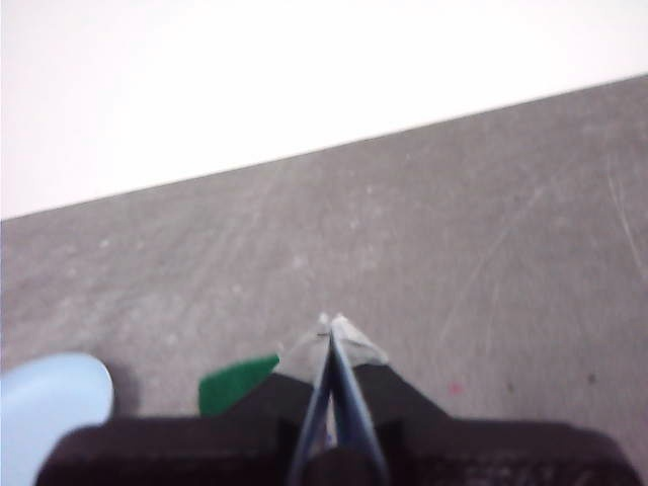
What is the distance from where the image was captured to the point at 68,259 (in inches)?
27.70

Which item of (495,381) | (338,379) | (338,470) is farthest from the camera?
(495,381)

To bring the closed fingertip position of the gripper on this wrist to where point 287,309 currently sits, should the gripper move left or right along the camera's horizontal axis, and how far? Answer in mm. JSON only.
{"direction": "left", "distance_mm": 45}

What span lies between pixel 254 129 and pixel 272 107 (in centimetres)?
5.2

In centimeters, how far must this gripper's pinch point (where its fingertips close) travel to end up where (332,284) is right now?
33.9

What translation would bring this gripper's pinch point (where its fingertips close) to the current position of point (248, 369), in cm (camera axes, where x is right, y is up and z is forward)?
(-6.5, -7.3, 22.1)

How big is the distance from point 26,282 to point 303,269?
1.487 ft

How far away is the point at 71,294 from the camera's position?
1.998 ft

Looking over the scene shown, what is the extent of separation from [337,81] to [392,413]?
2.371ft

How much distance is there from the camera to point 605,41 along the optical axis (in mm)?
666

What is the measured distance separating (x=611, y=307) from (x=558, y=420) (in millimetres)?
111

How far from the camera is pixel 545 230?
1.467ft

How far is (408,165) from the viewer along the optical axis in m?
0.65

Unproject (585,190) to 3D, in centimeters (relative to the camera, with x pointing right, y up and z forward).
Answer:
(26.6, 5.4, 48.2)

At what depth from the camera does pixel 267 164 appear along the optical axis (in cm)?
81.6

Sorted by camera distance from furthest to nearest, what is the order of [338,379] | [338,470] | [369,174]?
[369,174]
[338,379]
[338,470]

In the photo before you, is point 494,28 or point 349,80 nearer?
point 494,28

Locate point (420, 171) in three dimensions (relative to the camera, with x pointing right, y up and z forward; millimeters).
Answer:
(121, 96, 625)

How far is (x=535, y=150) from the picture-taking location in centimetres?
58.7

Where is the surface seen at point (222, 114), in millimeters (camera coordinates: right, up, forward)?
(-191, 220, 794)

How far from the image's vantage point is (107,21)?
73.1 cm

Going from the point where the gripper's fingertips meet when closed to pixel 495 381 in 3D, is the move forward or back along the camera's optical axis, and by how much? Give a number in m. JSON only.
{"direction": "forward", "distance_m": 0.192}

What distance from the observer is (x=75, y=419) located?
1.309ft

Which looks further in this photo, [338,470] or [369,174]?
[369,174]

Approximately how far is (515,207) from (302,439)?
468mm

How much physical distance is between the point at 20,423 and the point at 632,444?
1.587ft

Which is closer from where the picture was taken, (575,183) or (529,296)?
(529,296)
